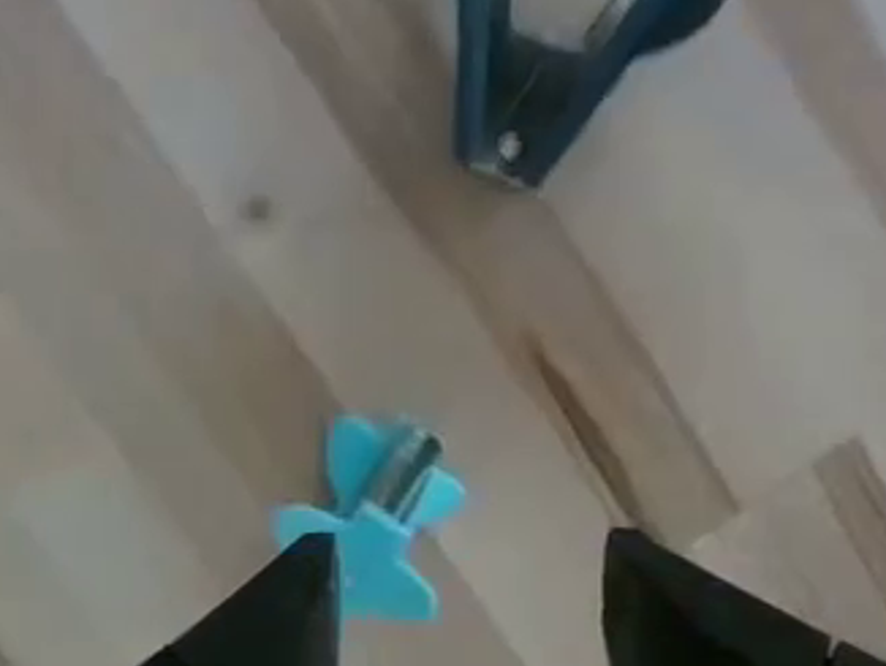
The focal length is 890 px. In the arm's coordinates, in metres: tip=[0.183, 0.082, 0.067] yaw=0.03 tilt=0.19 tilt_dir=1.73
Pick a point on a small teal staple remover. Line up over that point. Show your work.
Small teal staple remover: pixel (376, 501)
Going straight down, the gripper lands at: (467, 453)
Offset right in the picture ≈ -0.019 m
Offset up in the picture ≈ -0.009 m
Picture right, in the arm's axes = (cos(yaw), sin(yaw)) = (cos(0.03), sin(0.03)) = (1.000, 0.030)
Picture up, in the arm's axes = (-sin(yaw), cos(yaw)) = (-0.030, 1.000)
Move = offset right × picture right + offset up × picture up = -0.019 × (1.000, 0.030) + (-0.009) × (-0.030, 1.000) = (-0.019, -0.010) m
New position = tip + move = (0.183, 0.082) + (-0.019, -0.010) = (0.164, 0.072) m
Length of the move = √((-0.019)² + (-0.010)²) = 0.021 m
Lined up already (within 0.02 m)? 0.021 ≥ 0.02, so no
